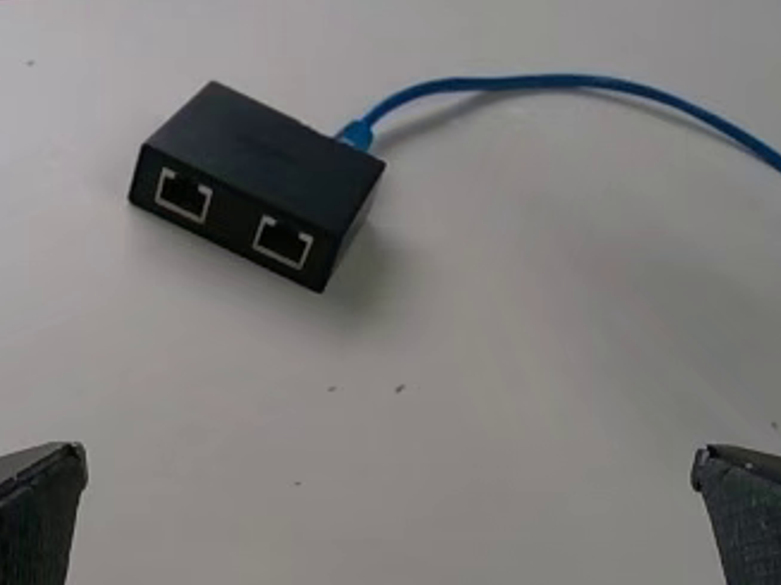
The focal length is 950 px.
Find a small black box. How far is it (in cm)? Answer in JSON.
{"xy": [244, 175], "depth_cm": 23.4}
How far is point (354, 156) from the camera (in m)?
0.26
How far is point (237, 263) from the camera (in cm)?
23.4
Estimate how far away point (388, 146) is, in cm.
29.3
